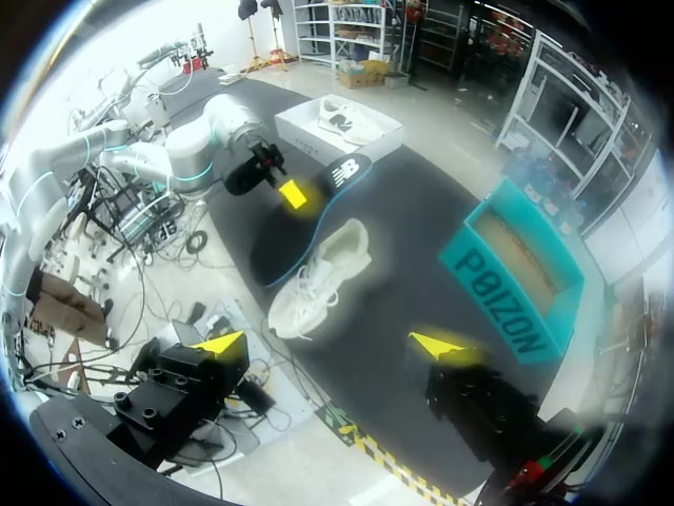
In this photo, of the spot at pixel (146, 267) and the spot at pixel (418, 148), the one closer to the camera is the spot at pixel (146, 267).
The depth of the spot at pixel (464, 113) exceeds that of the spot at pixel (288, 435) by 1.5 m.
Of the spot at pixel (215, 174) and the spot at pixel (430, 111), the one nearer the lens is the spot at pixel (215, 174).
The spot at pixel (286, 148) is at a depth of 0.7 m.
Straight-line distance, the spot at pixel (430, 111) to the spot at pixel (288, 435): 3.7 m.
